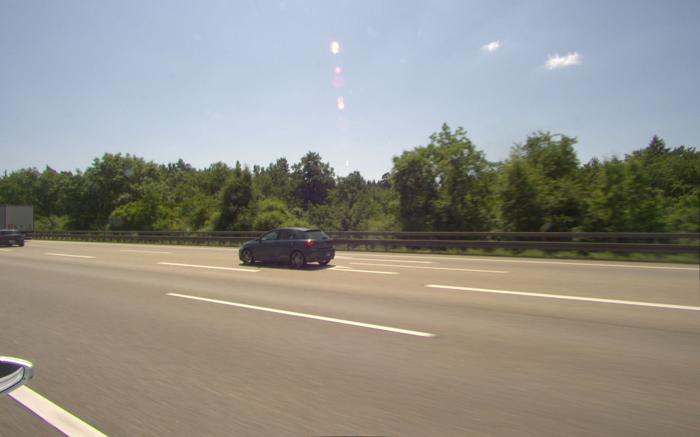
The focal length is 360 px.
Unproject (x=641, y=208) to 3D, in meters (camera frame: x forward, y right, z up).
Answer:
(19.30, 15.67, 0.86)

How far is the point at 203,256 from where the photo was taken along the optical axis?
17.7m

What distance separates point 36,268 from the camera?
13.0 meters

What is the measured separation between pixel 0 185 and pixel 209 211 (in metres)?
59.9

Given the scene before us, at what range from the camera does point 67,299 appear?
7.44 metres

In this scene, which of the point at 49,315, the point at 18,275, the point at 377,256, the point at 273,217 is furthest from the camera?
the point at 273,217

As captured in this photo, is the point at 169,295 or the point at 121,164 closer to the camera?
the point at 169,295

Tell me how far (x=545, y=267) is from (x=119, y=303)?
41.9 ft

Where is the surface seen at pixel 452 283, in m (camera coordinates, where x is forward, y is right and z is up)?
(9.38, 2.69, -1.47)

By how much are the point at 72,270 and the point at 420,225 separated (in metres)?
19.1

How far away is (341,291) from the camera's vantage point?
8189 mm

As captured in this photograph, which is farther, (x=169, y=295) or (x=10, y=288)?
(x=10, y=288)

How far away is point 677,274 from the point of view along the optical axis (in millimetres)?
10853

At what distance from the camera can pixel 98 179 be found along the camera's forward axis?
55.0 m

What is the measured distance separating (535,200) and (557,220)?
1.77 m

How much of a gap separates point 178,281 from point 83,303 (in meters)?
2.83

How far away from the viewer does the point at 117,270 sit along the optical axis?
1234 centimetres

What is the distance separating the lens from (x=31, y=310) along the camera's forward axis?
654 centimetres

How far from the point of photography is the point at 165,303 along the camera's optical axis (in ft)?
23.0

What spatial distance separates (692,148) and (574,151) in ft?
245

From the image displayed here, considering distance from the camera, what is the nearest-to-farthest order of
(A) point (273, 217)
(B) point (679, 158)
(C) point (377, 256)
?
(C) point (377, 256)
(A) point (273, 217)
(B) point (679, 158)

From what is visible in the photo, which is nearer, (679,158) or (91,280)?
(91,280)

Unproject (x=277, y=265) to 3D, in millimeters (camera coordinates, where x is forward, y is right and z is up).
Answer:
(13760, -2787, -1489)
